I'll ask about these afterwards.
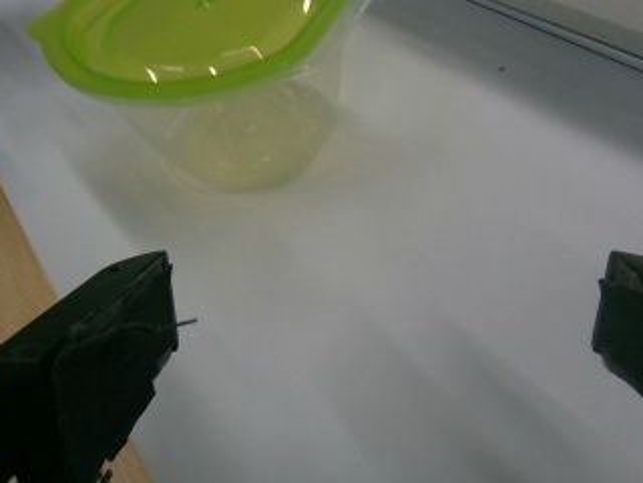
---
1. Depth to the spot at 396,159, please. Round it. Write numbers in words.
eighteen centimetres
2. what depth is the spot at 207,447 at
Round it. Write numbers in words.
thirteen centimetres
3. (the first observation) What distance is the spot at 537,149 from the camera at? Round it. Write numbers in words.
seventeen centimetres
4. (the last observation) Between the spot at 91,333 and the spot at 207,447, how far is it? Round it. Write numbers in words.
eight centimetres
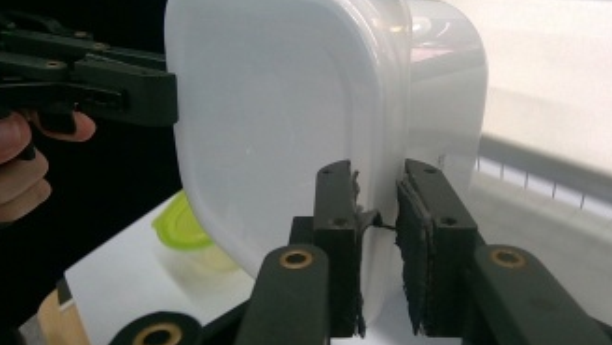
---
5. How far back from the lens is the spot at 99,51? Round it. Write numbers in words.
twenty centimetres
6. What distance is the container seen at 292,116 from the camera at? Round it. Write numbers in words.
fourteen centimetres
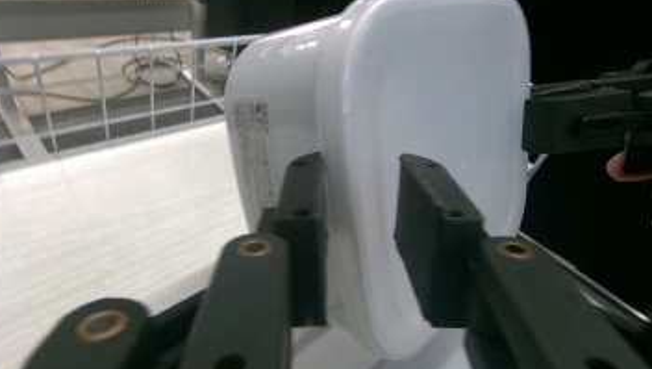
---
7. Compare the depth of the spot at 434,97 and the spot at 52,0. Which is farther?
the spot at 52,0
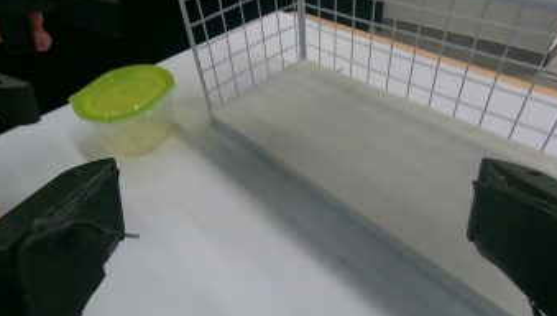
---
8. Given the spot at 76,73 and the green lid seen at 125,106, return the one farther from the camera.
the spot at 76,73
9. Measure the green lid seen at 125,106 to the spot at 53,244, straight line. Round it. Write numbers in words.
thirty-two centimetres
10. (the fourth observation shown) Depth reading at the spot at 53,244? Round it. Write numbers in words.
six centimetres
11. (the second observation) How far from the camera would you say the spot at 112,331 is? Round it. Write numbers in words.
forty-two centimetres
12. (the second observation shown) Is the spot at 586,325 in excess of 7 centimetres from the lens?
no
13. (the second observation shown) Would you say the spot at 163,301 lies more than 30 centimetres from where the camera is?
yes
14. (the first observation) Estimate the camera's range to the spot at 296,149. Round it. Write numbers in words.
nineteen centimetres
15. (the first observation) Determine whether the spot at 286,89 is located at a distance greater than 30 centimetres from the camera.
no
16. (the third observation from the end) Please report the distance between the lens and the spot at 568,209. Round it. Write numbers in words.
thirty-four centimetres
